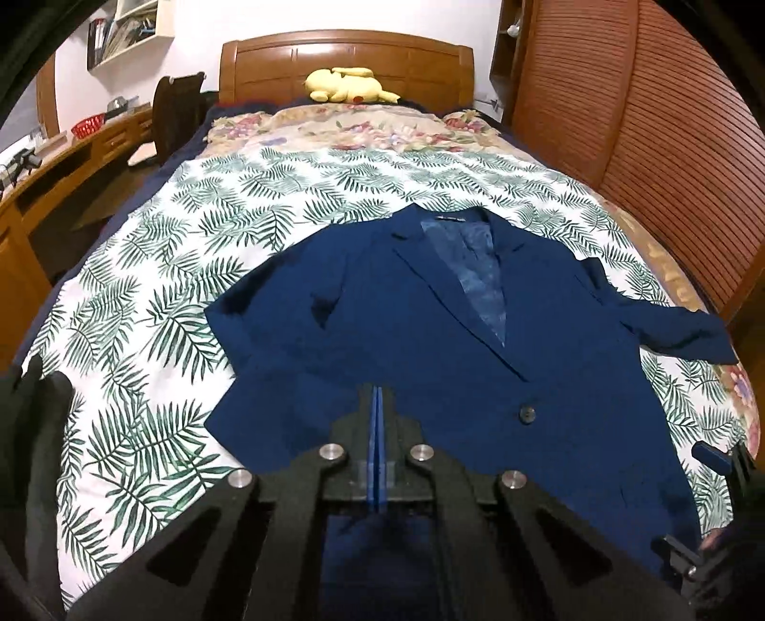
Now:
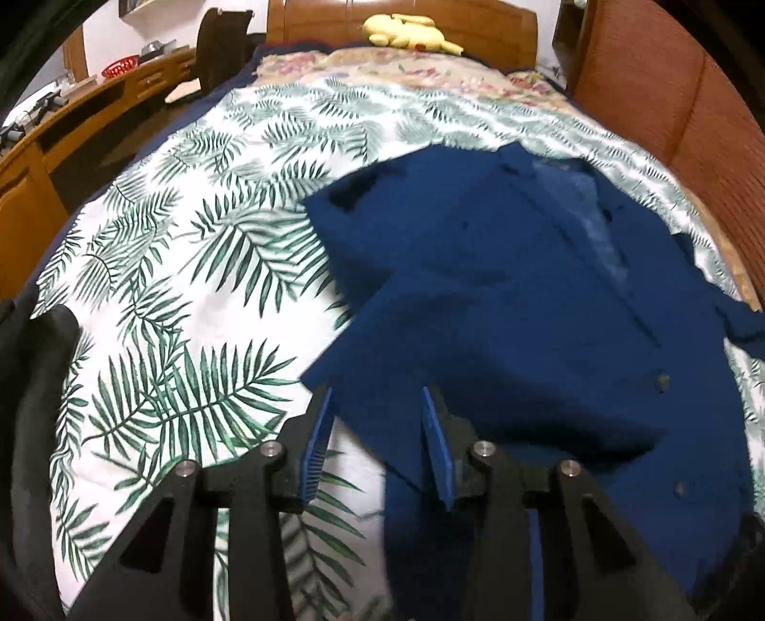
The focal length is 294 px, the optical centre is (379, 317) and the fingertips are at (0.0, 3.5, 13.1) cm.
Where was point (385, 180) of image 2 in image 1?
[277, 272]
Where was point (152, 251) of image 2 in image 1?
[121, 333]
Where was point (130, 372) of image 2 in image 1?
[113, 421]
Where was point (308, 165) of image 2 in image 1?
[225, 261]
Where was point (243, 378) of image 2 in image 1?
[182, 423]
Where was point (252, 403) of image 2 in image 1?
[187, 439]
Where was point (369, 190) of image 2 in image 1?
[263, 285]
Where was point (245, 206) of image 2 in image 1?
[182, 299]
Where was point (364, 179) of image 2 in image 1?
[260, 275]
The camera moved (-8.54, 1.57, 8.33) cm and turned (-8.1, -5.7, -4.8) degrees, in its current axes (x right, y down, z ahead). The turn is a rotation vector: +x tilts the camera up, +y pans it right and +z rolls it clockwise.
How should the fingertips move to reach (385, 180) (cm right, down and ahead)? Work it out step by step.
Match in image 1: (277, 272)
Lens distortion: too large to triangulate
Depth by eye ≈ 24.5 cm
Right of the camera ≈ 0.5 cm
Down from the camera ≈ -12.4 cm
From the fingertips = (right, down, depth) - fingertips = (0.5, -12.4, 24.5) - (0.0, 3.5, 13.1) = (0.5, -15.9, 11.4) cm
Between the fingers? no
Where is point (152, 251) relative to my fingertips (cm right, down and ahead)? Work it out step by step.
Match in image 1: (121, 333)
Lens distortion: too large to triangulate
Depth by eye ≈ 20.9 cm
Right of the camera ≈ -21.2 cm
Down from the camera ≈ -6.1 cm
From the fingertips = (right, down, depth) - fingertips = (-21.2, -6.1, 20.9) - (0.0, 3.5, 13.1) = (-21.2, -9.6, 7.8) cm
Between the fingers? no
